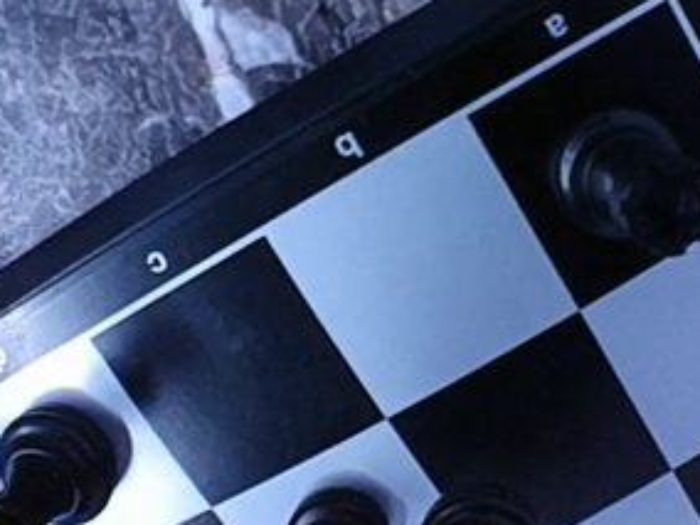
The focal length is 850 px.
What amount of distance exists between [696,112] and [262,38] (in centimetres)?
6.5

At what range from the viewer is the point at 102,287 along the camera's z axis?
4.68 inches

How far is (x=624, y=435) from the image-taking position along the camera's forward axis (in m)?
0.12

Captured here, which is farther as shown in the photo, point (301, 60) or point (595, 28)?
point (301, 60)

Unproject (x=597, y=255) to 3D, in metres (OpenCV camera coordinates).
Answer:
(0.034, -0.001, 0.113)

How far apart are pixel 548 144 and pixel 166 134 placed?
59 millimetres

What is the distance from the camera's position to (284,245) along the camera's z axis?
11.5 cm

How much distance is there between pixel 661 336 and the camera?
4.55 inches

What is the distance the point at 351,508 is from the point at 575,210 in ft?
0.18

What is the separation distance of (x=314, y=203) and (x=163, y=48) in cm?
3.7

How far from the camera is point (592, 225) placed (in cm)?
10.7

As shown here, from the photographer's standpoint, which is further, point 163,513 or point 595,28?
point 163,513

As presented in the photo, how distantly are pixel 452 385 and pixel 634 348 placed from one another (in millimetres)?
27

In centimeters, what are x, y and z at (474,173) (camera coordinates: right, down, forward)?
(1.7, -1.2, 11.1)

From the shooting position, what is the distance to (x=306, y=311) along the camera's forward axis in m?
0.12

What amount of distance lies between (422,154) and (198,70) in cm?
4.0

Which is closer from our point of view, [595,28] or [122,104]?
[595,28]

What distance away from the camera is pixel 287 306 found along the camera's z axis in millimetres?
117

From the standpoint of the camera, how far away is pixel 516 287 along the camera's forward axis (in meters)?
0.12

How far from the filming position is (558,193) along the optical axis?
11.0 cm

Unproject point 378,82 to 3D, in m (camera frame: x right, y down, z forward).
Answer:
(0.004, -0.023, 0.109)
